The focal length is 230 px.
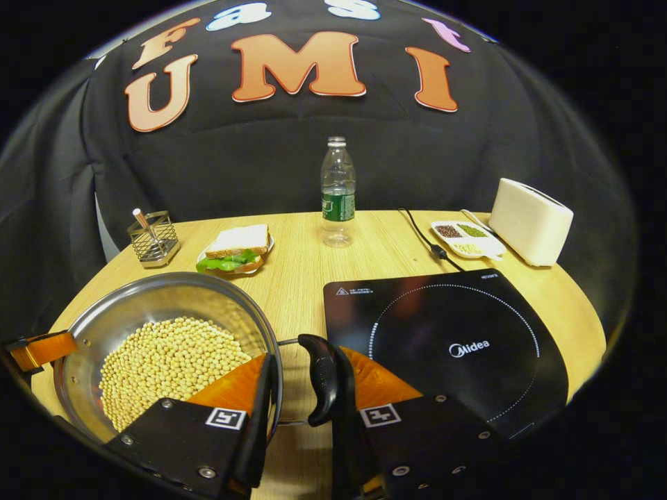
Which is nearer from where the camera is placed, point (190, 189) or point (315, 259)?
point (315, 259)

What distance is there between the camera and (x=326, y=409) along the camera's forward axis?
0.09m

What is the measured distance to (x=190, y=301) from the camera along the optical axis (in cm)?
21.1

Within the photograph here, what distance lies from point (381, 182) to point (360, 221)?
0.611 feet

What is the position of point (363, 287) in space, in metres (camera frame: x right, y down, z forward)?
(0.036, 0.051, 0.264)

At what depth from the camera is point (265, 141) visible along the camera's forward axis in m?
0.53

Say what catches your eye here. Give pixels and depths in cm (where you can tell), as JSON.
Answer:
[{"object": "water bottle", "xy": [338, 194]}, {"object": "soybeans", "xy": [169, 364], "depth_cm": 16.0}, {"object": "wooden table", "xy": [298, 285], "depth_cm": 35.4}]

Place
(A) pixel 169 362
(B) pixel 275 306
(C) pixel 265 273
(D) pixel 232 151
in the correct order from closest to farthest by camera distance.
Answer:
(A) pixel 169 362
(B) pixel 275 306
(C) pixel 265 273
(D) pixel 232 151

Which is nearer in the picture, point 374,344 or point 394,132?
point 374,344

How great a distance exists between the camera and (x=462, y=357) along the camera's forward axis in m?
0.16

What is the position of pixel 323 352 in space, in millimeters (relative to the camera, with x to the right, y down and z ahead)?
(-4, 74, 128)

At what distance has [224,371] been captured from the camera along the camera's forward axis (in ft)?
0.56

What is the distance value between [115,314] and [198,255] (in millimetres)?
279

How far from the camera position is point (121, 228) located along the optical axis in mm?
578

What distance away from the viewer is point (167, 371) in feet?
0.49

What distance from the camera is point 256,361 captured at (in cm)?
11.9

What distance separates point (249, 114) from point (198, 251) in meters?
0.45

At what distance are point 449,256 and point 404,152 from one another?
15.54 inches
